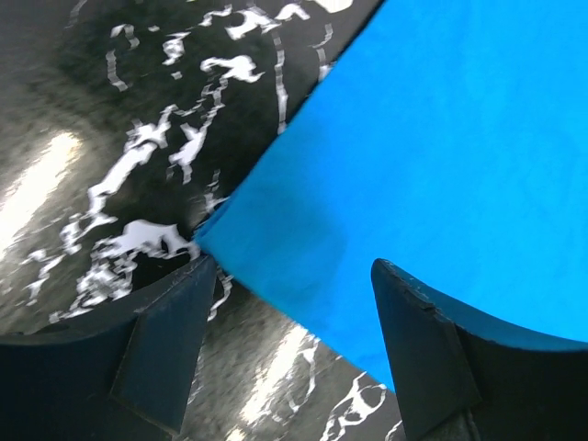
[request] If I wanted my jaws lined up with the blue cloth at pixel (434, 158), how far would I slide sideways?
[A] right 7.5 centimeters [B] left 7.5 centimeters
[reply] [A]
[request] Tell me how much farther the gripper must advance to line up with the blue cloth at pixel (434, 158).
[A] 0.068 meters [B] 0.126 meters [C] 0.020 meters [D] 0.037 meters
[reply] [A]
